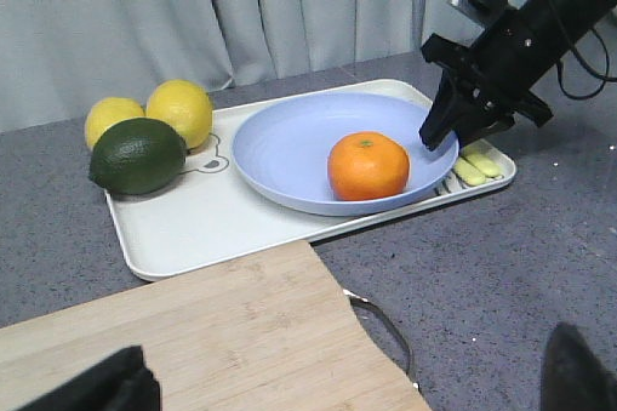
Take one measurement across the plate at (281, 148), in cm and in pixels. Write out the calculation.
Physical size ≈ 22.0 cm
Edges: (233, 153), (457, 153)
Size in the image = 457 - 233 = 224 px
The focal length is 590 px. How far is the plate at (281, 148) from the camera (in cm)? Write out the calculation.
Depth = focal length × physical size / size in the image = 590 × 22.0 / 224 = 57.9 cm
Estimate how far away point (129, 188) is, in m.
0.546
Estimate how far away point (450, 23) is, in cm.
88.5
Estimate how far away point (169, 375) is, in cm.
38.7
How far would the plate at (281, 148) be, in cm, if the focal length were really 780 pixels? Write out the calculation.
Depth = focal length × physical size / size in the image = 780 × 22.0 / 224 = 76.6 cm
